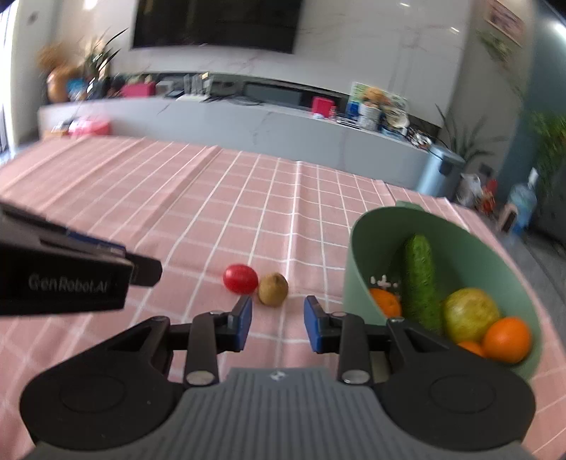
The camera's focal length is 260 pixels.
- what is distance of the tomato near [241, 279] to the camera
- 0.21 m
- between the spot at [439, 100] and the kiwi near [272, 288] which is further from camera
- the spot at [439, 100]
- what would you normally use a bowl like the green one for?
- it's for holding food like fruit and vegetables.
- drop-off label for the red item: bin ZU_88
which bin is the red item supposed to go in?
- bin ZU_88
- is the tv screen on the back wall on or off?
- looks off, it's just dark
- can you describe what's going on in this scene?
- a black gripper is reaching over a pink tiled surface, with a small red round item and a brownish one sitting just ahead of it. to the right is a green bowl holding a cucumber and some orange and yellowish round fruit. the background has a white ledge with assorted items, a dark screen on the wall and some plants.
